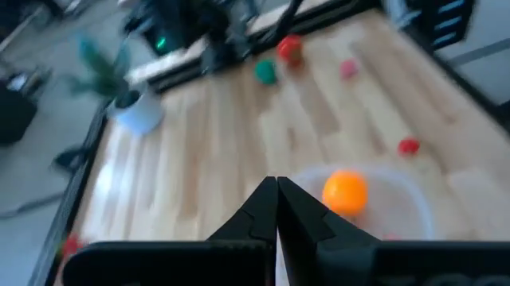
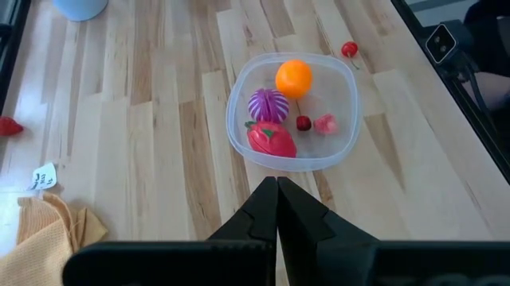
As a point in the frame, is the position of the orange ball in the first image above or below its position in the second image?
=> Below.
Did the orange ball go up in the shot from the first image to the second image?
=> Yes.
